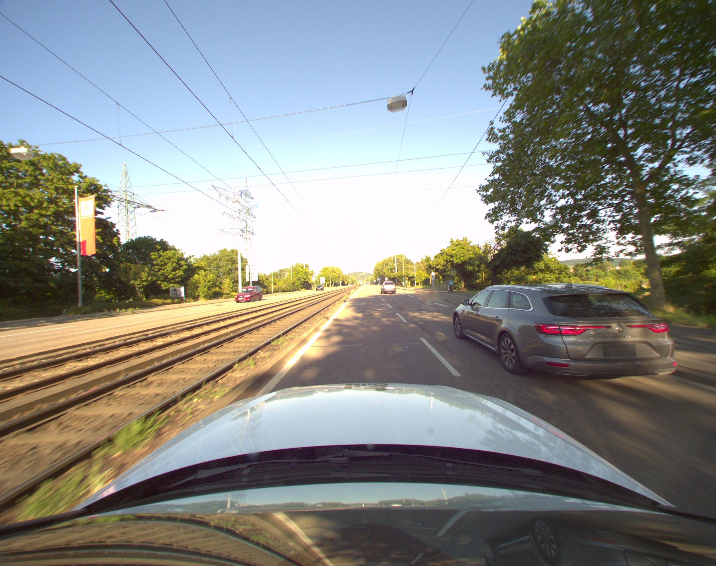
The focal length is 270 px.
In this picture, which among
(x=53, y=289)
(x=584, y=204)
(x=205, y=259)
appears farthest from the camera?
(x=205, y=259)

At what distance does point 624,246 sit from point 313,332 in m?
12.2

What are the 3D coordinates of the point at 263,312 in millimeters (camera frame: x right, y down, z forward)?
(-6603, 2072, 17825)

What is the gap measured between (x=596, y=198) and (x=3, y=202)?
37.0 metres

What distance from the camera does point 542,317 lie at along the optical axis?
150 inches

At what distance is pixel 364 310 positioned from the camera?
15308 mm

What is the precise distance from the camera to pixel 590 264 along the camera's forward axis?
11103 millimetres

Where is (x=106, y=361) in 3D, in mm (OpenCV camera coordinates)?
(-6590, 2034, 6882)

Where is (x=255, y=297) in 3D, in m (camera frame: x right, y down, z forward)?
(-12.44, 1.85, 30.85)

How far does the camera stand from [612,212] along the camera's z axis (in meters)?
10.9

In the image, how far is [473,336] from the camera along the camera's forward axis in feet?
20.2

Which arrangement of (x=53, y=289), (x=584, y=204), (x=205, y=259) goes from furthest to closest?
1. (x=205, y=259)
2. (x=53, y=289)
3. (x=584, y=204)

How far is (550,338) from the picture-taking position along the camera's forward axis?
344 centimetres

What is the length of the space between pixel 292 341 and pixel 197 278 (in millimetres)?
34390

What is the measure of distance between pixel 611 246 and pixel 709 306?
2069 centimetres

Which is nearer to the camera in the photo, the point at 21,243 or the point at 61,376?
the point at 61,376

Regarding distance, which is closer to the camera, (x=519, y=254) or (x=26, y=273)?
(x=519, y=254)

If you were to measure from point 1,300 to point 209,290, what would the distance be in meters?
17.3

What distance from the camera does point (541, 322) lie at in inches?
145

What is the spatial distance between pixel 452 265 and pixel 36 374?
3108 centimetres

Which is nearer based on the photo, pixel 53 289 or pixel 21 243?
pixel 21 243

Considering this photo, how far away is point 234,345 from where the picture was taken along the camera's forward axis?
7.88 m

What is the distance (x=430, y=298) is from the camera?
23.8 meters
